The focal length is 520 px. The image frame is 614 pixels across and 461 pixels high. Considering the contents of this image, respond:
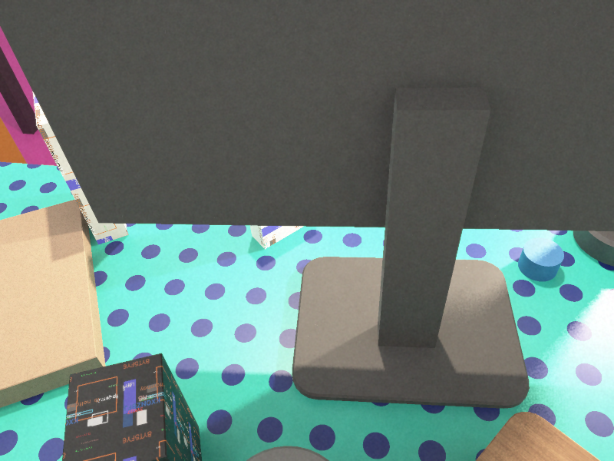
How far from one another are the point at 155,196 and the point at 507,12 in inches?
11.18

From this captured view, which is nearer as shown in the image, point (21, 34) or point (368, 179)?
point (21, 34)

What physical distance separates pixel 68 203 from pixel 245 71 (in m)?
0.418

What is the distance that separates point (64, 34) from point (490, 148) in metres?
0.289

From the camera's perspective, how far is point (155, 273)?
0.601m

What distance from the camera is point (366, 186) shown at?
0.393 metres

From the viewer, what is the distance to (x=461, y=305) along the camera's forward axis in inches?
21.04

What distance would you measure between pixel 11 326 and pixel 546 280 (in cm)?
56.4

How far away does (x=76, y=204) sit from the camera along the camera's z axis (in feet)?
2.127

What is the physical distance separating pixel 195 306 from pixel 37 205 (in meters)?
0.297

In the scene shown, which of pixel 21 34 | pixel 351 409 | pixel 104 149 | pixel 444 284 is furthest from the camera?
pixel 351 409

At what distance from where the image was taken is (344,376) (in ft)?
1.599

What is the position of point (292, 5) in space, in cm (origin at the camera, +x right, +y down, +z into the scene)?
(-0.9, -12.9, 29.7)

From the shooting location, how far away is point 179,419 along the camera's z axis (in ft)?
1.285

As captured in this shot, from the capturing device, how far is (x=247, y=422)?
1.549 ft

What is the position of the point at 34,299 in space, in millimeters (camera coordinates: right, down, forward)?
(-290, 73, 549)

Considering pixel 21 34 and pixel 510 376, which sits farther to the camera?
pixel 510 376

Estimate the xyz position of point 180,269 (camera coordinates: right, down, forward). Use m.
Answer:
(-0.147, 0.045, 0.603)

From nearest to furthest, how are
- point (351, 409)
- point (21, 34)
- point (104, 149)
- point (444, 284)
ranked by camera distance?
point (21, 34) < point (104, 149) < point (444, 284) < point (351, 409)

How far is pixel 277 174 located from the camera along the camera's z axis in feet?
1.284

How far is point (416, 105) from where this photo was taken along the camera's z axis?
12.37 inches

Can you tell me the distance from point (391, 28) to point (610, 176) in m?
0.196
